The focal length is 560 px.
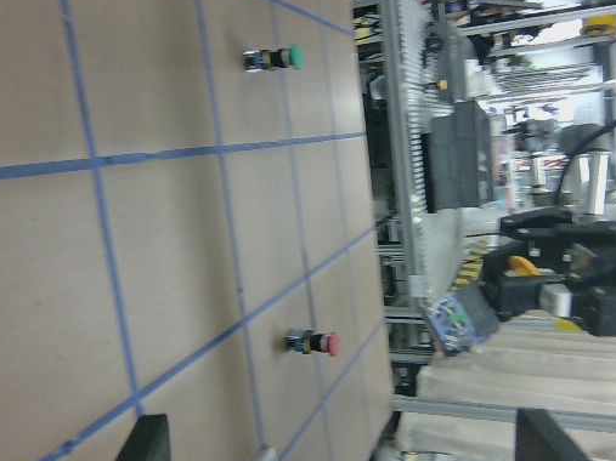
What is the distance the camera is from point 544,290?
0.381 m

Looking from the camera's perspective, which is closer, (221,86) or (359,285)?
(221,86)

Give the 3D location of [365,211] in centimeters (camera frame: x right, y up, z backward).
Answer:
(13.7, 4.5, -135.7)

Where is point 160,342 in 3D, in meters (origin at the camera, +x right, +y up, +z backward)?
(-0.162, -0.124, -0.620)

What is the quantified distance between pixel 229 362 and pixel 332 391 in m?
0.406

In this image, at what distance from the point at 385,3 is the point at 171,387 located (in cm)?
163.1

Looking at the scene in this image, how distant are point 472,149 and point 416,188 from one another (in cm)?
26.0

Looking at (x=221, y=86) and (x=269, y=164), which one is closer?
(x=221, y=86)

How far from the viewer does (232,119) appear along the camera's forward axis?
30.78 inches

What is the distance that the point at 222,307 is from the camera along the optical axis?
2.437ft

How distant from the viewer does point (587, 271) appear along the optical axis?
0.380 m

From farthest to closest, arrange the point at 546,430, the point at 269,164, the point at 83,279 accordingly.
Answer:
1. the point at 269,164
2. the point at 83,279
3. the point at 546,430

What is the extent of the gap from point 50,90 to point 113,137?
3.32 inches

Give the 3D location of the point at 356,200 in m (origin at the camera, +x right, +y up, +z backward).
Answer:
(0.112, 0.069, -1.300)

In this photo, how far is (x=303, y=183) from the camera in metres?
1.012

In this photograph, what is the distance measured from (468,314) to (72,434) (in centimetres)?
35.9

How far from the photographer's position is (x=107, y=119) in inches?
21.73

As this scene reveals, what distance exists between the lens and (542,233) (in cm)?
41.8

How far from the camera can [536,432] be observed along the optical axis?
13.3cm

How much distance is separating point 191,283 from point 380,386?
87.2 cm

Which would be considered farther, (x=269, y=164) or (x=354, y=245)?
(x=354, y=245)

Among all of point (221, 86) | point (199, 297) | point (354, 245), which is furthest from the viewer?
point (354, 245)

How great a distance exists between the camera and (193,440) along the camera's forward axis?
26.31 inches
